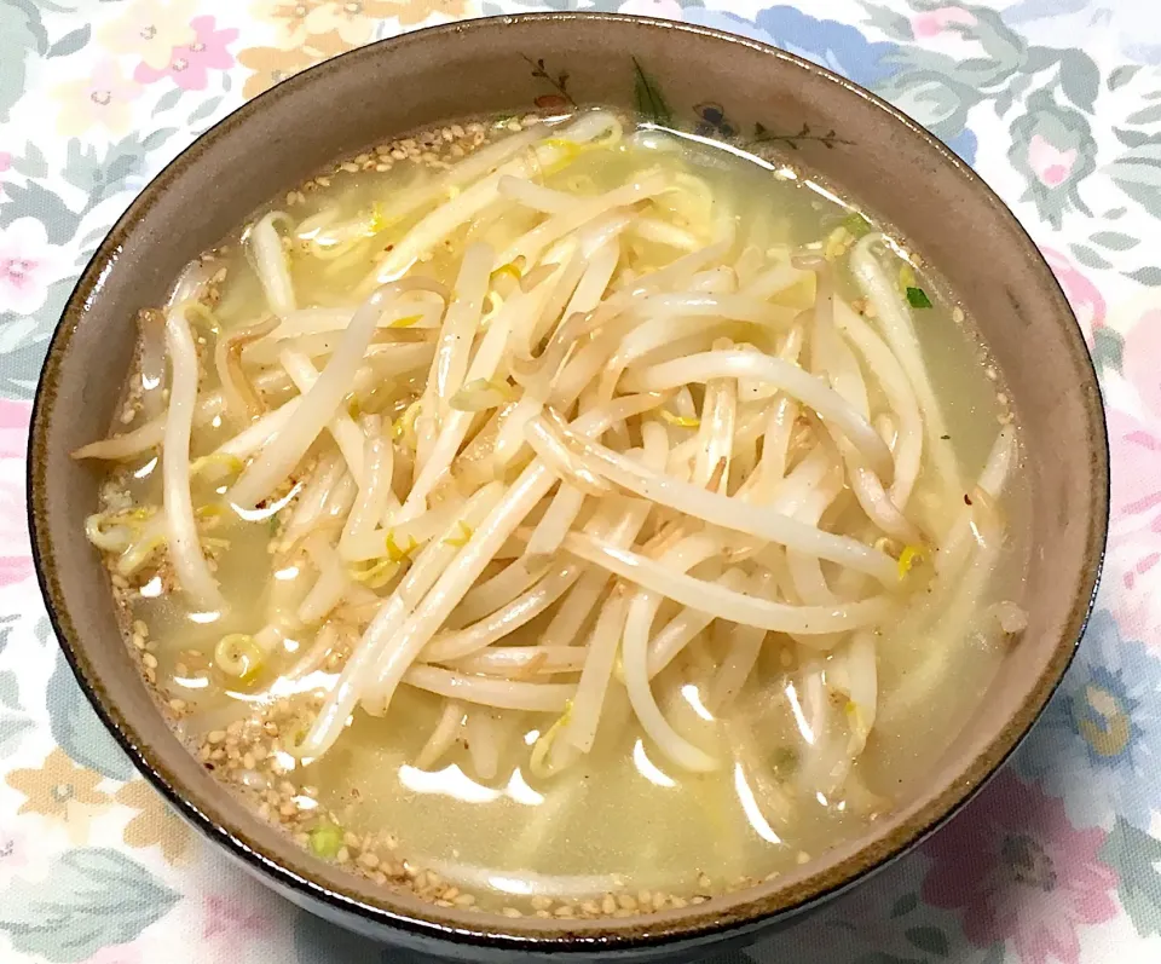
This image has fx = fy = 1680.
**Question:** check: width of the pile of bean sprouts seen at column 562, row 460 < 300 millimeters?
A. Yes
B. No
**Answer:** A

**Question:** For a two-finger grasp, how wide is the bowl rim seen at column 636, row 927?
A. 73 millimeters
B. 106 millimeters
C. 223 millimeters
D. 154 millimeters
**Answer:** D

